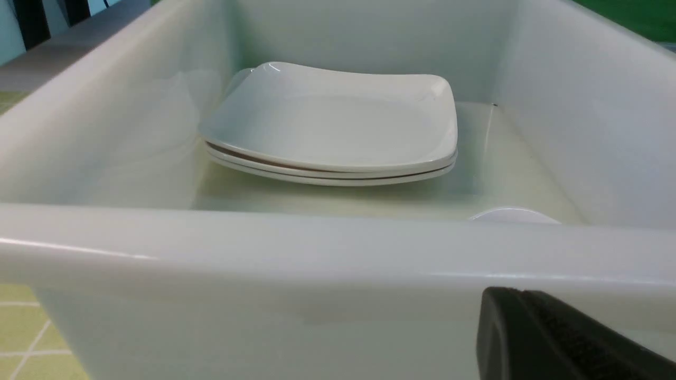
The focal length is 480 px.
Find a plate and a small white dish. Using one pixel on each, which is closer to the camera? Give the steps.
Plate: pixel (419, 177), depth ~ 41.0 cm
Small white dish: pixel (308, 117), depth ~ 51.5 cm
Comparison: 41.0 < 51.5
Closer: plate
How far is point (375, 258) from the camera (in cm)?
14.4
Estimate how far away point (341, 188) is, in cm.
43.0
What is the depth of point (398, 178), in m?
0.405
